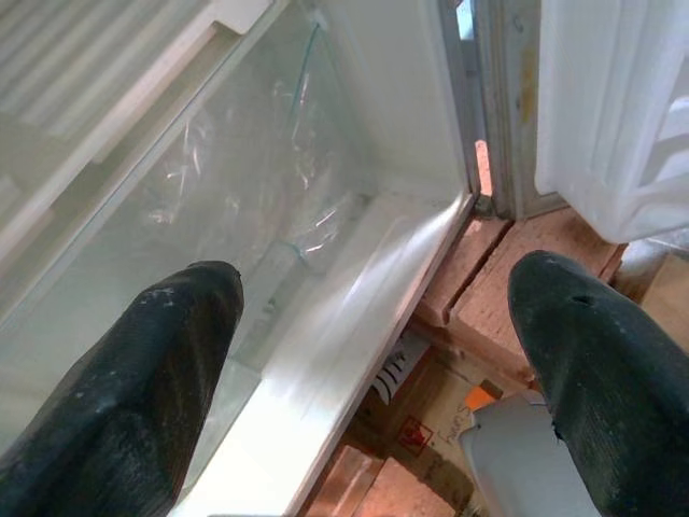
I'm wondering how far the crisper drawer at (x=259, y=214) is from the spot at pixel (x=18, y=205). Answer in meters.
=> approximately 0.159 m
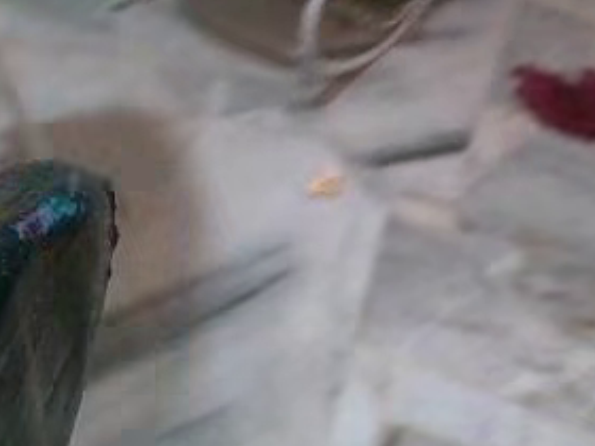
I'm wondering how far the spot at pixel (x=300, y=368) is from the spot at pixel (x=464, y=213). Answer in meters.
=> approximately 0.374 m
